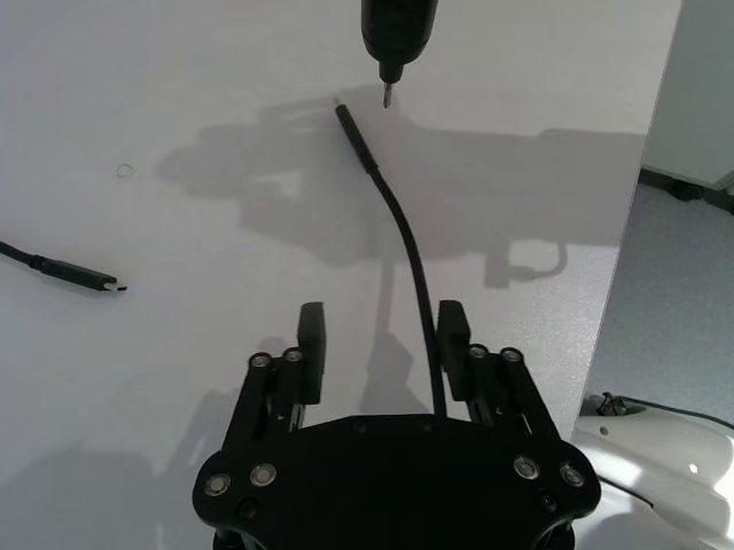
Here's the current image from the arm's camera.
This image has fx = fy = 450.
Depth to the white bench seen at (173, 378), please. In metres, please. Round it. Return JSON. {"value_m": 0.20}
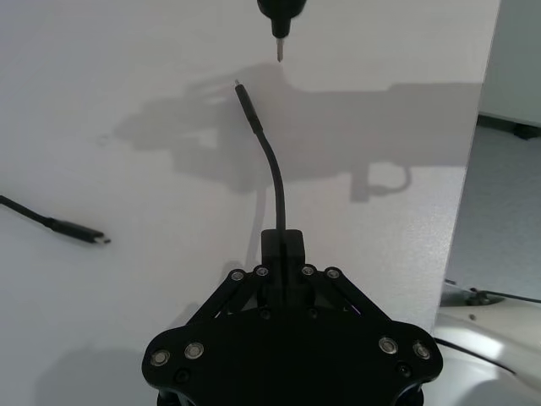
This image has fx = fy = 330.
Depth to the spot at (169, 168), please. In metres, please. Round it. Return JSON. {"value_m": 0.23}
